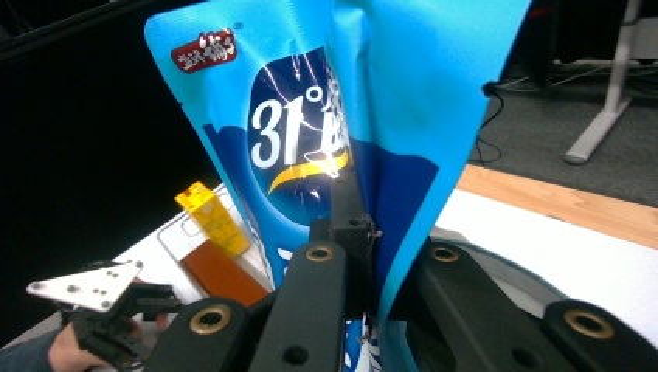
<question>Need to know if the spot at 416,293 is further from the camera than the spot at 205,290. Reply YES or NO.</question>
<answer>NO.</answer>
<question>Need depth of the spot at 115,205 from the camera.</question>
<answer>1.25 m.</answer>
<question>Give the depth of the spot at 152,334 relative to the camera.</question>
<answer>0.45 m.</answer>
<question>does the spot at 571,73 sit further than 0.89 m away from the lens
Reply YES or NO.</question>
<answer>YES.</answer>
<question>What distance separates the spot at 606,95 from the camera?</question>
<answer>1.59 m.</answer>
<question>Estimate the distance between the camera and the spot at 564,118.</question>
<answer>1.55 m.</answer>
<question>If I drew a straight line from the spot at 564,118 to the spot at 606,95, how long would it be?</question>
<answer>0.26 m.</answer>
